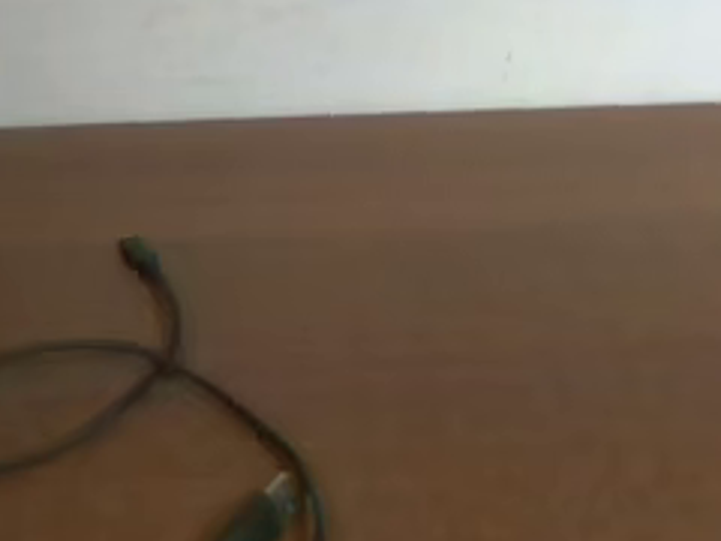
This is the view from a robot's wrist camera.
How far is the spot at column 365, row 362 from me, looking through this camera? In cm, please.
40.7 cm.
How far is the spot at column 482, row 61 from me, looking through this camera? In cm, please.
61.6 cm.
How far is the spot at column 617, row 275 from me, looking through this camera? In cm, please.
46.3 cm.
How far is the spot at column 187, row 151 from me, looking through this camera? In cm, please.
58.2 cm.
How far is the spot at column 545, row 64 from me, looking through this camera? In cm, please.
62.0 cm.
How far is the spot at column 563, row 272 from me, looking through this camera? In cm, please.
46.6 cm.
